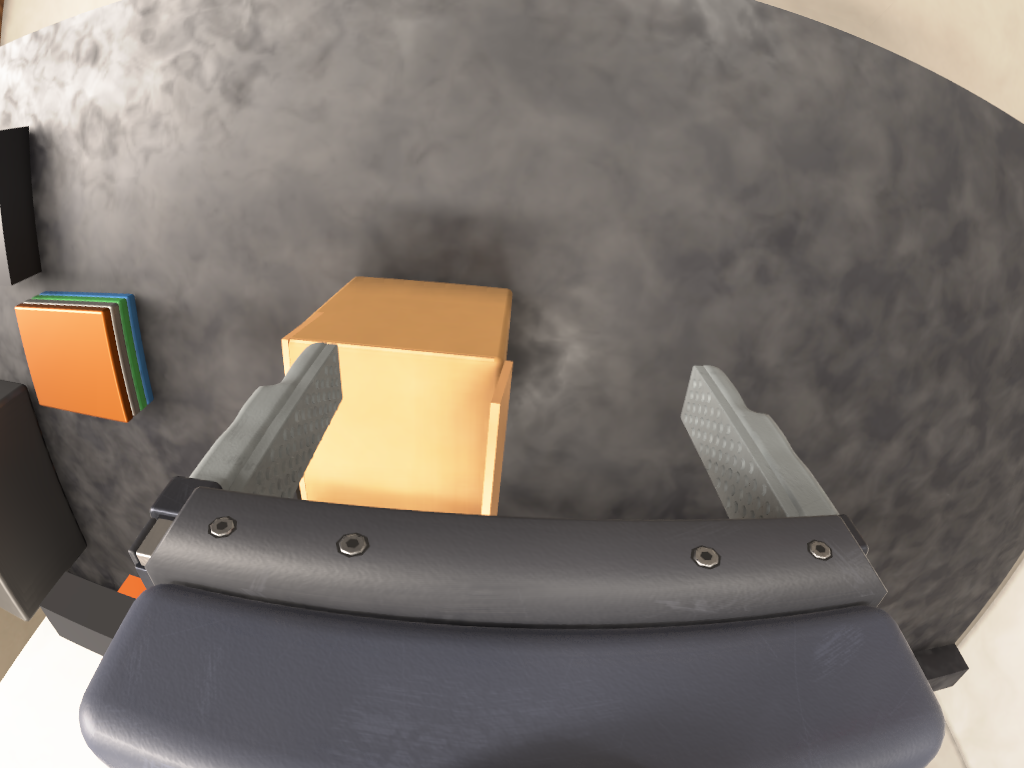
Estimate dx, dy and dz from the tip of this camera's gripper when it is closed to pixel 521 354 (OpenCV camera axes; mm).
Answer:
(6, -22, 240)

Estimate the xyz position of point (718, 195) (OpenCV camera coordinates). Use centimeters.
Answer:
(14.8, -13.5, 34.2)

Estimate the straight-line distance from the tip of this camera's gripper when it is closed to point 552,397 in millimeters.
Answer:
258

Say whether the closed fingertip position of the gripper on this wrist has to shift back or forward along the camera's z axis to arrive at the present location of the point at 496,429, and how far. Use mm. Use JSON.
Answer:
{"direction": "forward", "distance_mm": 66}

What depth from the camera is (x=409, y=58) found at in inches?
12.11

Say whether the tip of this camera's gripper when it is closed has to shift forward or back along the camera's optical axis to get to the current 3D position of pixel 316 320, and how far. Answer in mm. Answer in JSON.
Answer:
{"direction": "forward", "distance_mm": 127}

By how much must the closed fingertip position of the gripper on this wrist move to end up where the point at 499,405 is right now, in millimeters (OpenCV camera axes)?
(-6, 10, 60)

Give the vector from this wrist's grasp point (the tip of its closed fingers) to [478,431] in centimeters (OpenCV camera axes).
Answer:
(-1.9, 2.6, 11.9)

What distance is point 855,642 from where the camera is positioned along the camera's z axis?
0.054 metres

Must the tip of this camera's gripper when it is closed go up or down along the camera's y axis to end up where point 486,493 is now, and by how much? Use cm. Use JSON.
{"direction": "down", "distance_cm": 5.2}

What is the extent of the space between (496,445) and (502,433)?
0.085 ft

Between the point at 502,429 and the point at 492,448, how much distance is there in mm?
24

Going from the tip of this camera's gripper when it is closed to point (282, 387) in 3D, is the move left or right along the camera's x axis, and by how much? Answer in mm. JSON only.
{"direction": "left", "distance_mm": 61}

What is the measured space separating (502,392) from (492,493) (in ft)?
0.171

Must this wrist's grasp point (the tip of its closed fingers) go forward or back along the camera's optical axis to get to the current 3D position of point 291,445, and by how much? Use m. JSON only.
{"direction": "back", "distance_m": 0.044}

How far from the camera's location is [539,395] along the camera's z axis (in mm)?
419

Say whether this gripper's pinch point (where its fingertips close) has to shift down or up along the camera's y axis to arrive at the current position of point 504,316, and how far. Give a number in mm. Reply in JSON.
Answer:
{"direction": "up", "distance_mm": 41}

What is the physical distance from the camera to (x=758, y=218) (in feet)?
1.138

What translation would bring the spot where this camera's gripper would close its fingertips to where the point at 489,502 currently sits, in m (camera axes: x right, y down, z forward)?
(-0.012, 0.057, 0.084)

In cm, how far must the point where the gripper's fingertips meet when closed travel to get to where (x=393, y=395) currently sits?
12.9
